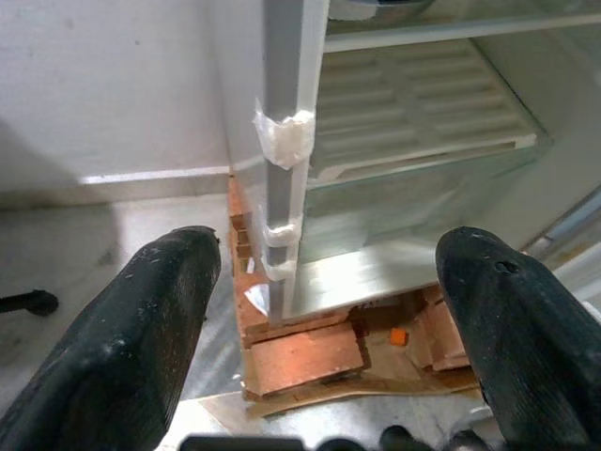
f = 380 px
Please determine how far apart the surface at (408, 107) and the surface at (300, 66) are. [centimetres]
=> 32
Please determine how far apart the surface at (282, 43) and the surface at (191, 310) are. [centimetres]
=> 15
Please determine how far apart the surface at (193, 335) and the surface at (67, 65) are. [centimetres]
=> 73
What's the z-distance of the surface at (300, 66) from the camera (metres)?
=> 0.20
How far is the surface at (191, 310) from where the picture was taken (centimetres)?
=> 8
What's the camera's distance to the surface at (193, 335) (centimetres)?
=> 8
